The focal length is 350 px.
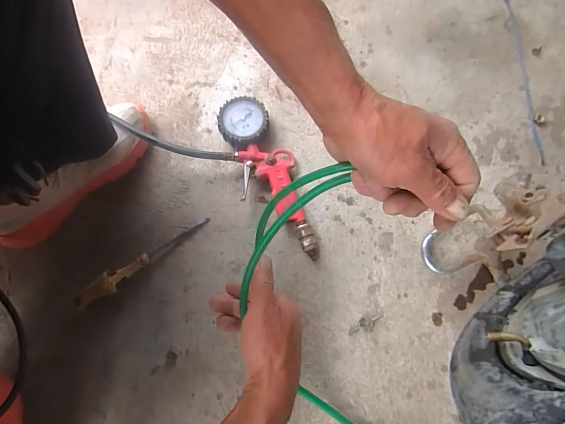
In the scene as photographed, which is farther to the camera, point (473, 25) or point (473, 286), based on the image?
point (473, 25)

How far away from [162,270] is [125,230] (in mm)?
95

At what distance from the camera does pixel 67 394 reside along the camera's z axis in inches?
19.10

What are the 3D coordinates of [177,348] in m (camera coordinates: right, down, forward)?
(-0.139, 0.181, 0.469)

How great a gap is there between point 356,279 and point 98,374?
37.1cm

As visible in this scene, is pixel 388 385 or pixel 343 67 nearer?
pixel 343 67

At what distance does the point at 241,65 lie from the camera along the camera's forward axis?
0.545 meters

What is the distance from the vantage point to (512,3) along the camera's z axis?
1.776 feet

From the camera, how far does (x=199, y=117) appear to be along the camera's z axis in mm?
544

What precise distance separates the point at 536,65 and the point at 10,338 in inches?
34.93

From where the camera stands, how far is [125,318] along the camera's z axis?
49.3 centimetres

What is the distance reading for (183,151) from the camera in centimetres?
48.5

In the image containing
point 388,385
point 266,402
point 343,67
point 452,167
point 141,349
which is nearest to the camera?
point 343,67

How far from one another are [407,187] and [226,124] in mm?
308

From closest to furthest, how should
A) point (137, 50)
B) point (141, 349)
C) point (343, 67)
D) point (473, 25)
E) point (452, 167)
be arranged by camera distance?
point (343, 67)
point (452, 167)
point (141, 349)
point (473, 25)
point (137, 50)

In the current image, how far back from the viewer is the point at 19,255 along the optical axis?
529 millimetres

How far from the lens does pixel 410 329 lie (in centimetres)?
44.8

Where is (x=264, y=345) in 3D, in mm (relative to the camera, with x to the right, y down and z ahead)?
(-16, 122, 323)

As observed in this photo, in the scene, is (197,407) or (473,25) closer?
(197,407)

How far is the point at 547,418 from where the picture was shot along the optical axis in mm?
149

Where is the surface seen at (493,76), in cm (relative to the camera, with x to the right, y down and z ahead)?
(31.9, -20.6, 51.5)

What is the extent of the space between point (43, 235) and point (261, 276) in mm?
381

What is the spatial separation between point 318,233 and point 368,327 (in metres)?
0.136
